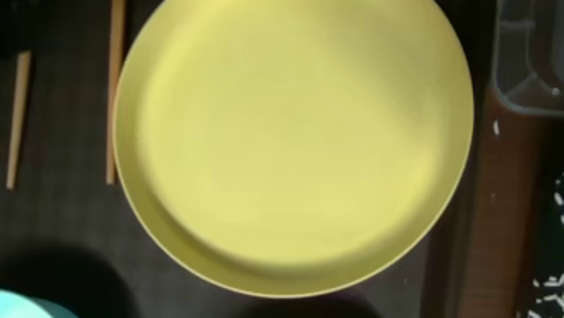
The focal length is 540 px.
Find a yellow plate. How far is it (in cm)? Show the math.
Location: (295, 120)
Endpoints: (116, 119), (472, 119)
Apparent size = 472 - 116 = 356 px
Physical size: about 18.4 cm
Depth = focal length * physical size / apparent size = 540 * 18.4 / 356 = 27.9 cm
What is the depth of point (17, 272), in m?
0.338
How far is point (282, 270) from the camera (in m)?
0.290
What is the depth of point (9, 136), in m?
0.341
